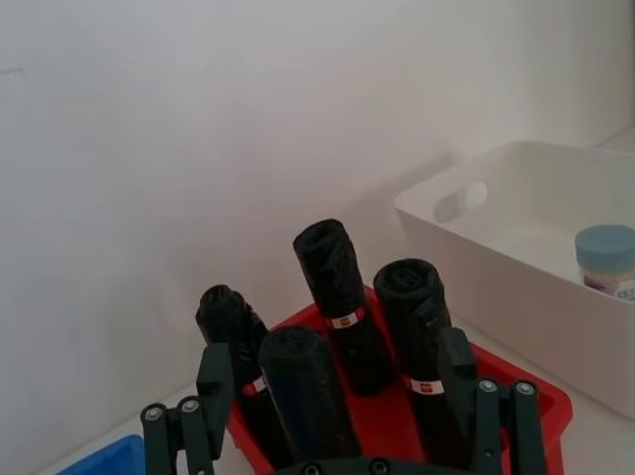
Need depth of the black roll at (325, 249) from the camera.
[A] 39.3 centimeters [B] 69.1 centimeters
[A]
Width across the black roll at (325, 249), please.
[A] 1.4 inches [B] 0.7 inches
[A]
